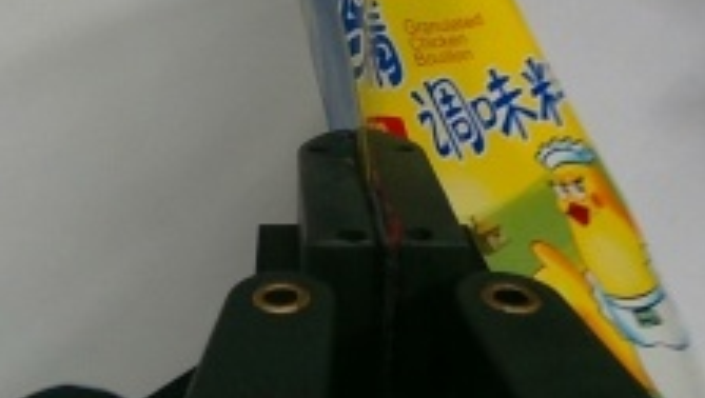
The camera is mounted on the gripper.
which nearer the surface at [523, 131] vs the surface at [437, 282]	The surface at [437, 282]
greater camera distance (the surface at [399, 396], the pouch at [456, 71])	The pouch at [456, 71]
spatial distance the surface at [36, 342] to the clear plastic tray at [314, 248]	No clear plastic tray in this image
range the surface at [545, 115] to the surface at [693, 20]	147 mm
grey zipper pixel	Not visible
